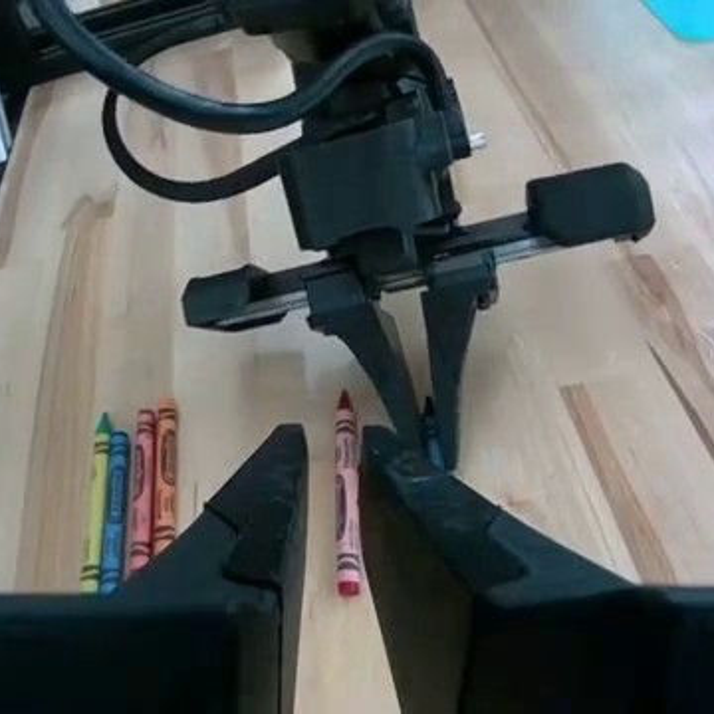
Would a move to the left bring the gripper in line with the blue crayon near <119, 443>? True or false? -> true
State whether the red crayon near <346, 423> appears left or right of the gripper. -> right
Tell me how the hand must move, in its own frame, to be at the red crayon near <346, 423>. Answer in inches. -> right: 0.8 inches, down: 2.9 inches and forward: 6.4 inches
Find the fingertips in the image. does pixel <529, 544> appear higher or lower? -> lower
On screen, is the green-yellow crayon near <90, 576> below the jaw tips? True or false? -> true
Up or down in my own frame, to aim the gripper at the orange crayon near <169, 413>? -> down
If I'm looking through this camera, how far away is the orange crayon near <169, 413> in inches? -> 12.4 inches
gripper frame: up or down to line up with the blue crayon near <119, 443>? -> down
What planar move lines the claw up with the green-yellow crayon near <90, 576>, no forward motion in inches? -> left: 3.5 inches and down: 5.0 inches
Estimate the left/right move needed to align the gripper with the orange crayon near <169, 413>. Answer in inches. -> left: 2.5 inches
